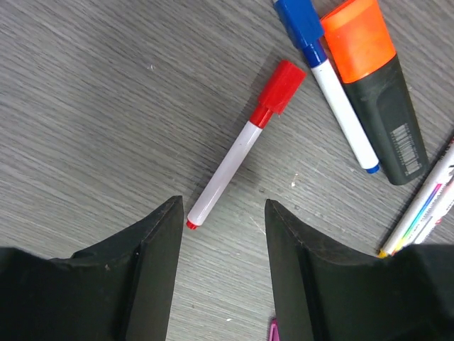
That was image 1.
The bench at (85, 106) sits 0.14 m from the camera.
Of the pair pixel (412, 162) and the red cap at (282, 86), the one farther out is pixel (412, 162).
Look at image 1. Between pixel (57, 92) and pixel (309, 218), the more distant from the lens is pixel (309, 218).
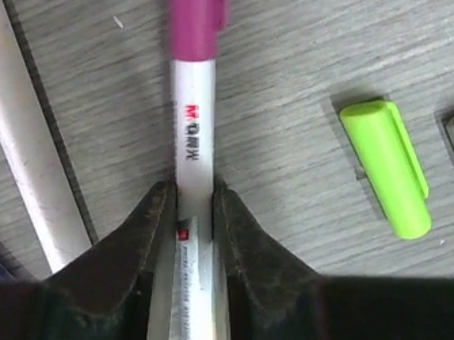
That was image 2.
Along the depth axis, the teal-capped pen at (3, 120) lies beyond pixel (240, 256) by 0.04 m.
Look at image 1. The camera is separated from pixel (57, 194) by 0.16 m.
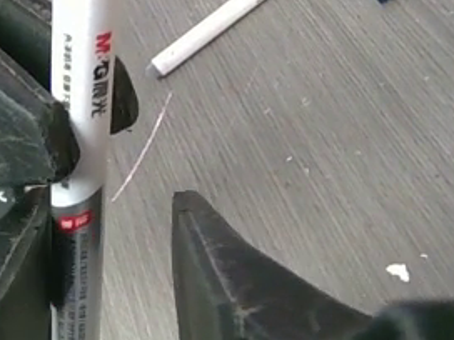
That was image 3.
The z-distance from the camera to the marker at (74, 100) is 0.10 m.
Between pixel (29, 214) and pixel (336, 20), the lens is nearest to pixel (29, 214).
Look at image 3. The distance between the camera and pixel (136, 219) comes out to 0.39 m.
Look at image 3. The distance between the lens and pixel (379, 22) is 0.36 m.
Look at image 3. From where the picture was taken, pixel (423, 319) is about 0.04 m away.
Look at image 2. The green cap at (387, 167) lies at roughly 0.14 m from the camera.
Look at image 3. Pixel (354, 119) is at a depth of 0.35 m.
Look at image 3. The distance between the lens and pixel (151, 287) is 0.37 m.
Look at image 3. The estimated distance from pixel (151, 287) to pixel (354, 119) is 0.14 m.
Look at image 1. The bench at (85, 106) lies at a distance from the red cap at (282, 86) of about 0.10 m.
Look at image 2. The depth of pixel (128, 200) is 0.15 m.
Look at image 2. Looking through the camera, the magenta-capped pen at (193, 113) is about 0.13 m away.
